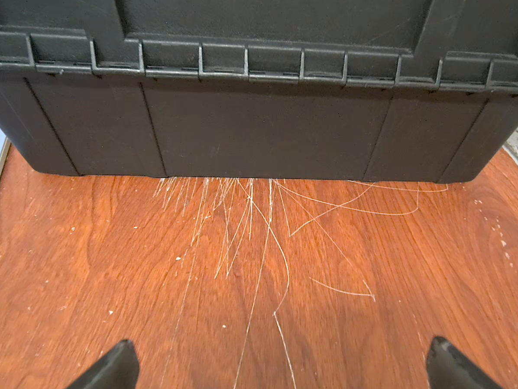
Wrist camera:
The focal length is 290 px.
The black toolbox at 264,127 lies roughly 15.3 centimetres from the fingertips.
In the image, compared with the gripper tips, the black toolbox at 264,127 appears higher.
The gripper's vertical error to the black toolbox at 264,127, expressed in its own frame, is 3.2 centimetres up.
